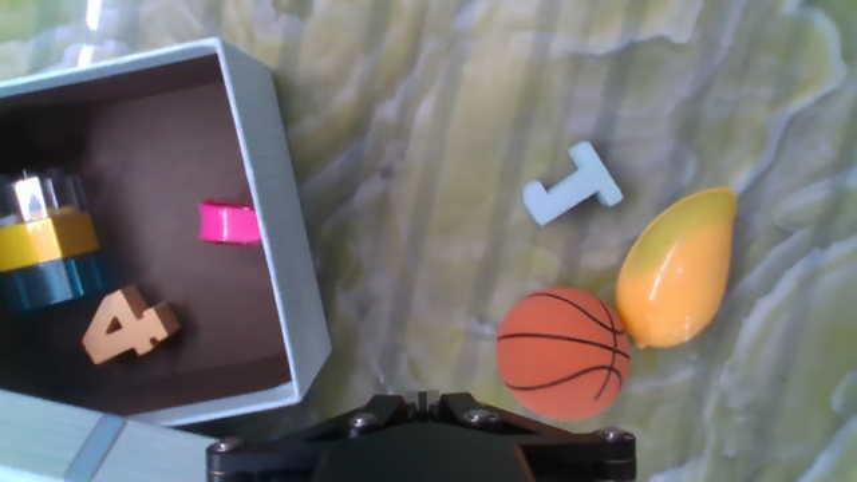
**Question:** To get to the orange basketball in this view, which way must the box at pixel (156, 121) slide, left or right?
**Answer:** right

**Question:** I'm curious, is the orange basketball narrower than 10cm?
**Answer:** yes

**Question:** Tell me whether the box at pixel (156, 121) needs to go down or up in the image to reach the orange basketball.
**Answer:** down

